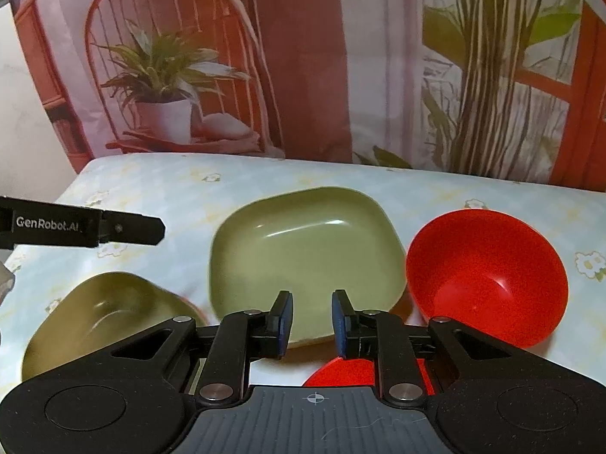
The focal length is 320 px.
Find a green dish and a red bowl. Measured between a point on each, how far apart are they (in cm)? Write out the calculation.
Green dish: pixel (311, 242), depth ≈ 28.0 cm
Red bowl: pixel (478, 267), depth ≈ 23.0 cm
Difference in the image plane ≈ 13.4 cm
Depth difference = 28.0 - 23.0 = 5.0 cm
Straight-line distance = √(difference in the image plane² + depth difference²) = √(13.4² + 5.0²) = 14.3 cm
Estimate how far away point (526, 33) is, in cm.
24.7
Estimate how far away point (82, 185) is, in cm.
44.0
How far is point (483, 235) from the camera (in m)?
0.224
